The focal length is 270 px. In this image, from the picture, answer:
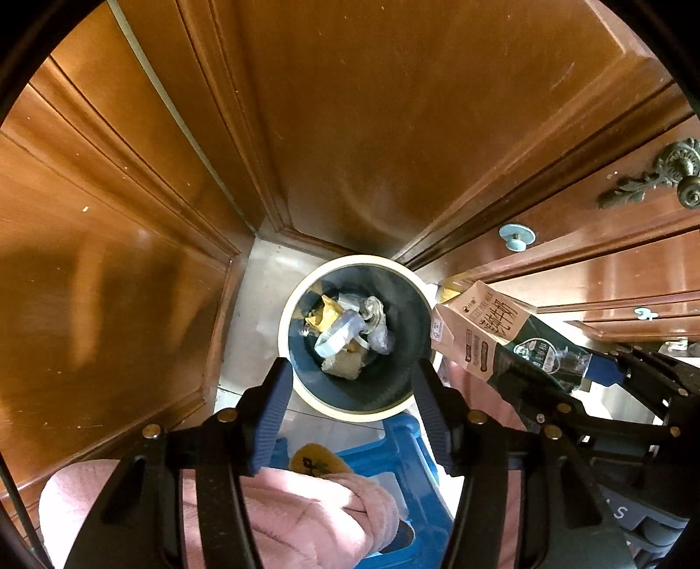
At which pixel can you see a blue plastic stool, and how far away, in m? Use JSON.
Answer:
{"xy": [394, 451], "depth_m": 0.455}

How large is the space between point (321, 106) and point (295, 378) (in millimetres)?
319

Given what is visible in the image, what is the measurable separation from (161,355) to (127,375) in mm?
75

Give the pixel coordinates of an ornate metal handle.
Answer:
(674, 175)

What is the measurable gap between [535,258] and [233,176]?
0.401 m

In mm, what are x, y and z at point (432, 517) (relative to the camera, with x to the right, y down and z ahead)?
(122, 317, 277)

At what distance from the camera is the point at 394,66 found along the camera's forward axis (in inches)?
3.97

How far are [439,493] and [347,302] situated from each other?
0.400 meters

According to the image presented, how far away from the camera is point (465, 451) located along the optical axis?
0.067 meters

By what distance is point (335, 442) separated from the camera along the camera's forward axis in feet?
1.924

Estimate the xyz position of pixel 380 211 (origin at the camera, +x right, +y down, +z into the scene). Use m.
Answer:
(0.036, -0.095, 0.289)

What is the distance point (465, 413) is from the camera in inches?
3.02

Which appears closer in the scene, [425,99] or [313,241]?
[425,99]

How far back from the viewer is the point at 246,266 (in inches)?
22.08

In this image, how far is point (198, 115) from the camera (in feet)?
0.559

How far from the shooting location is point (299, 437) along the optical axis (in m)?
0.576

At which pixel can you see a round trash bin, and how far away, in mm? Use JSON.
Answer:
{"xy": [287, 333], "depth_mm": 360}

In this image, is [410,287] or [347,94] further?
[410,287]

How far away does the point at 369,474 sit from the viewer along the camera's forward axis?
0.411 m

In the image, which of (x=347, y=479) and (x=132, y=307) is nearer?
(x=132, y=307)
